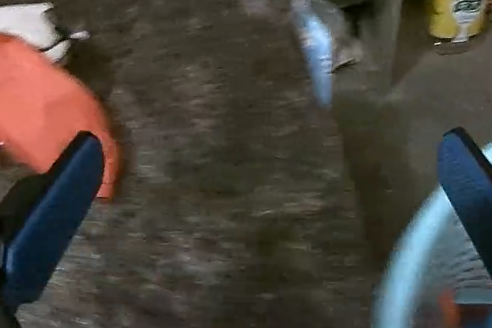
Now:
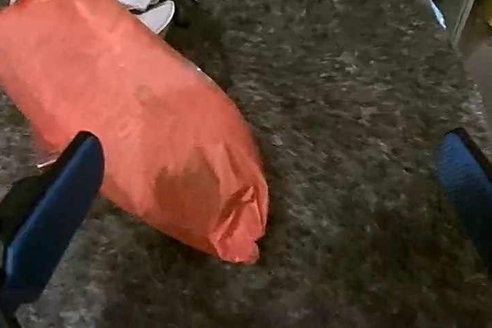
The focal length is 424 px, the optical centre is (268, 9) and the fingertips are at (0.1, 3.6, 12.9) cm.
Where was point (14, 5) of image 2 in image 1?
out of view
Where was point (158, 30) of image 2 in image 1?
[54, 60]
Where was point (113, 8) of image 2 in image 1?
[28, 49]
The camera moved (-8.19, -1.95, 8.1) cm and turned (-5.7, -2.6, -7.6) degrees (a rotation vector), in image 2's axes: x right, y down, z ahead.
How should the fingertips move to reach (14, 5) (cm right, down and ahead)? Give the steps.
In image 1: out of view, so can't triangulate
Depth by eye ≈ 16.4 cm
Right of the camera ≈ -11.3 cm
Down from the camera ≈ -0.2 cm
Offset = (right, down, depth) − fingertips = (-11.3, -0.2, 16.4) − (0.1, 3.6, 12.9) = (-11.4, -3.8, 3.5) cm
Between the fingers? no
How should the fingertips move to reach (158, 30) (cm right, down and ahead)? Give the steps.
In image 1: (54, 60)
Lens distortion: too large to triangulate
Depth by eye ≈ 17.5 cm
Right of the camera = (x − centre x) × depth ÷ focal length = (158 − 268) × 17.5 ÷ 424 = -4.5 cm
Down from the camera = (y − centre y) × depth ÷ focal length = (30 − 9) × 17.5 ÷ 424 = 0.9 cm
Offset = (right, down, depth) − fingertips = (-4.5, 0.9, 17.5) − (0.1, 3.6, 12.9) = (-4.6, -2.7, 4.6) cm
Between the fingers? no
